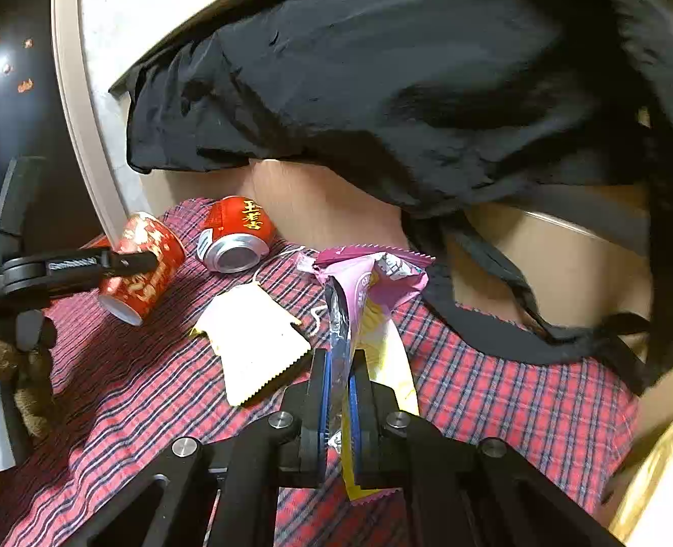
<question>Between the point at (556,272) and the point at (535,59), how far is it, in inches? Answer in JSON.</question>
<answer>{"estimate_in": 5.6}</answer>
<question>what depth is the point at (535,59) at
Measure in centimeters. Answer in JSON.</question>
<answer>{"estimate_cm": 10.4}</answer>
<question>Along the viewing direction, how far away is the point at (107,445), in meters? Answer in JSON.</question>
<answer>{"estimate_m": 0.160}</answer>
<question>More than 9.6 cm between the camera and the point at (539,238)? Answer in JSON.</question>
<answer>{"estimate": true}</answer>
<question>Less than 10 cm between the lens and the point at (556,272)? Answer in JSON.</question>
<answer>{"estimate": false}</answer>
